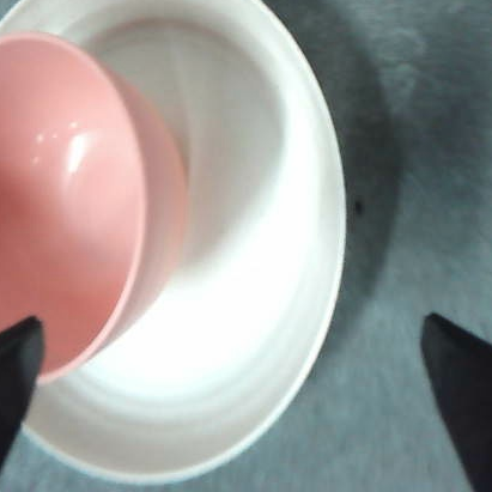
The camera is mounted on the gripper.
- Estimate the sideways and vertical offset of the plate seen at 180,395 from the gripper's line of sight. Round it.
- left: 2 centimetres, down: 8 centimetres
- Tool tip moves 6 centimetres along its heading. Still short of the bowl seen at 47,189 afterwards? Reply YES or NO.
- YES
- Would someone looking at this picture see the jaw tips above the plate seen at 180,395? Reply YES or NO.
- YES
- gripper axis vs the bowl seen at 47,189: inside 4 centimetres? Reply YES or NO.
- NO
